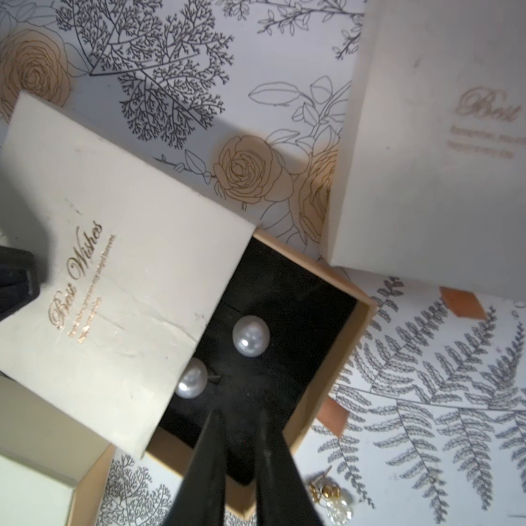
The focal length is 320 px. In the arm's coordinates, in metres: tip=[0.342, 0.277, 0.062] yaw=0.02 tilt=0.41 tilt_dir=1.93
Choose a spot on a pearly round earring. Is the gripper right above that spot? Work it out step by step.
Pearly round earring: pixel (250, 329)
Going straight down, the gripper lands at: (249, 379)
Gap right in the picture ≈ 0.000 m
Gap up in the picture ≈ 0.020 m
Picture right, in the arm's axes = (cos(yaw), sin(yaw)) = (cos(0.02), sin(0.02)) = (1.000, 0.020)
Picture up, in the arm's axes = (-sin(yaw), cos(yaw)) = (-0.020, 1.000)
Move = gap right × picture right + gap up × picture up = 0.000 × (1.000, 0.020) + 0.020 × (-0.020, 1.000) = (0.000, 0.020) m
Goal = tip + move = (0.342, 0.277) + (0.000, 0.020) = (0.342, 0.297) m
Length of the move = √(0.000² + 0.020²) = 0.02000 m
Lined up (within 0.02 m)? 0.02000 ≥ 0.02, so no
